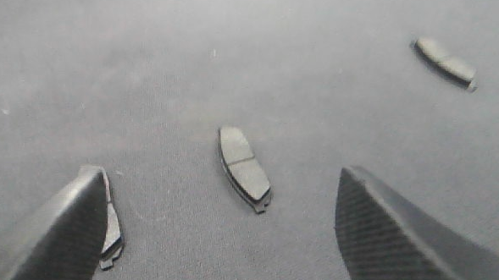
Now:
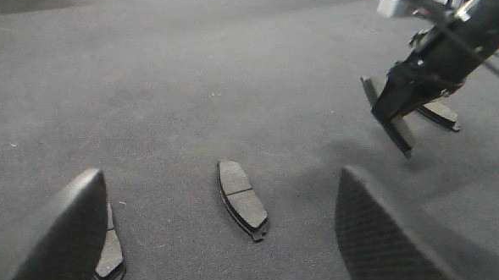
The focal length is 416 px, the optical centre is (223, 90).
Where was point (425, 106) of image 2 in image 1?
[441, 63]
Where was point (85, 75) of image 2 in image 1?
[79, 33]
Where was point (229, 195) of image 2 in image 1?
[230, 165]
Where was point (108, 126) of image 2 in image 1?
[104, 89]
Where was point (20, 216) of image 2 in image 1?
[15, 188]
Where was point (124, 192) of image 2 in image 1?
[121, 161]
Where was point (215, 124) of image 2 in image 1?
[216, 86]
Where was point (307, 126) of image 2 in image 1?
[313, 87]
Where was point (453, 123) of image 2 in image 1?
[470, 82]
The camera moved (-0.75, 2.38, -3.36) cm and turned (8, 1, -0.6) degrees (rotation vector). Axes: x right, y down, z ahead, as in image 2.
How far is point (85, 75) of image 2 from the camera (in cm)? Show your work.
Match in image 1: (79, 33)
Lens distortion: small
Without the rotation = (79, 33) rotated by (-8, -1, 0.6) degrees = (73, 90)
Disparity in y = 90 - 75 = 15 px
Pixels from centre = 90 - 90 = 0 px
Depth = (focal length * move down - pixels from centre * move ahead) / disparity = (416 * 2.38 - 0 * (-3.36)) / 15 = (990.08 - 0) / 15 = 990.08 / 15 = 66.0 cm
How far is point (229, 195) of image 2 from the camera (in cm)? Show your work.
Match in image 1: (230, 165)
Lens distortion: small
Without the rotation = (230, 165) rotated by (-8, -1, 0.6) degrees = (222, 227)
Disparity in y = 227 - 195 = 32 px
Pixels from centre = 227 - 90 = 137 px
Depth = (focal length * move down - pixels from centre * move ahead) / disparity = (416 * 2.38 - 137 * (-3.36)) / 32 = (990.08 - (-460.32)) / 32 = 1450.4 / 32 = 45.3 cm
